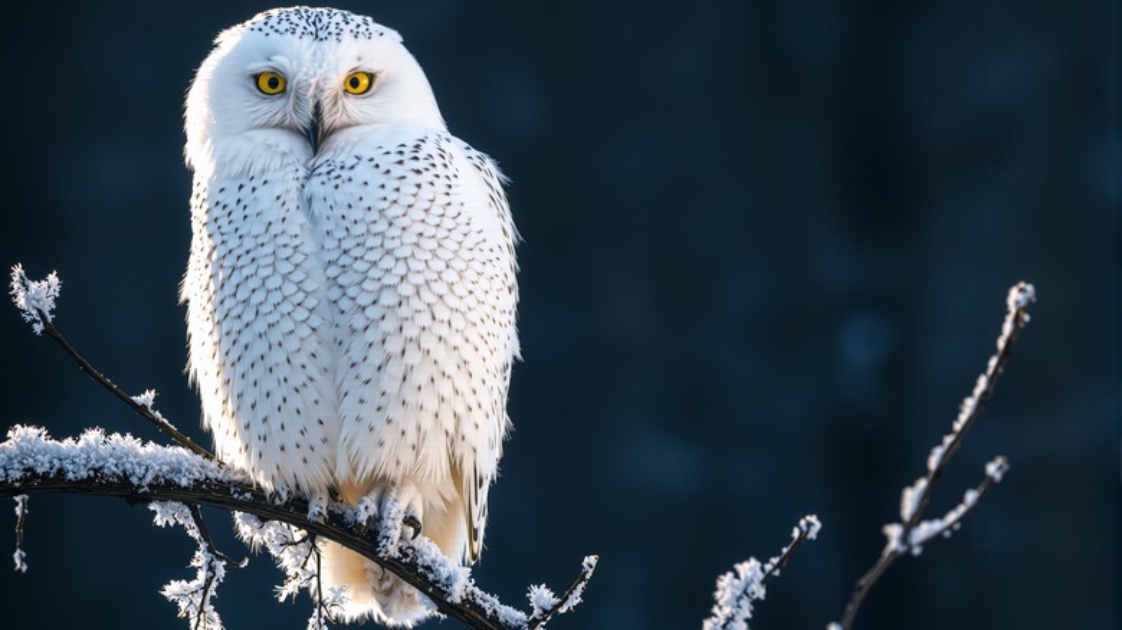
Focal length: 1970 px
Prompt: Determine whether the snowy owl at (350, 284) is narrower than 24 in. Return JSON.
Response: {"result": true}

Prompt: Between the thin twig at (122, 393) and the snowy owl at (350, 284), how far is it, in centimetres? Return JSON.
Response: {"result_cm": 23.4}

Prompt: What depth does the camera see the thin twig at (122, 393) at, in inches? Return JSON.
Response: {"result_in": 66.2}

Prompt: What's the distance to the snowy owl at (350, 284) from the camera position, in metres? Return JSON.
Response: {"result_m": 1.795}

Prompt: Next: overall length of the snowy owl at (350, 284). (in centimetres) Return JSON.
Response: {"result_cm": 57.6}

